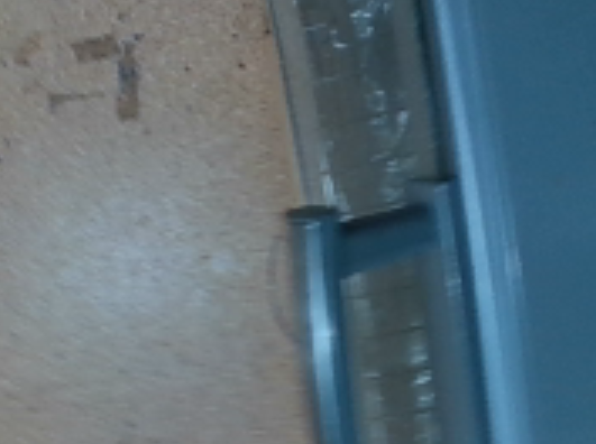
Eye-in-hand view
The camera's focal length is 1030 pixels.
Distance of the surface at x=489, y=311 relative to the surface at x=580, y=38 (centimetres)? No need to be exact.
Approximately 8 cm.

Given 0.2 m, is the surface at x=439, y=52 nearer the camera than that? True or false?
False.

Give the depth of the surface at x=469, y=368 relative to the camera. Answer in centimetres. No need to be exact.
Approximately 32 cm.

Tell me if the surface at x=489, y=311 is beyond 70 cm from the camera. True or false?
False.

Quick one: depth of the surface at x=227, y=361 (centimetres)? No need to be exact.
Approximately 56 cm.

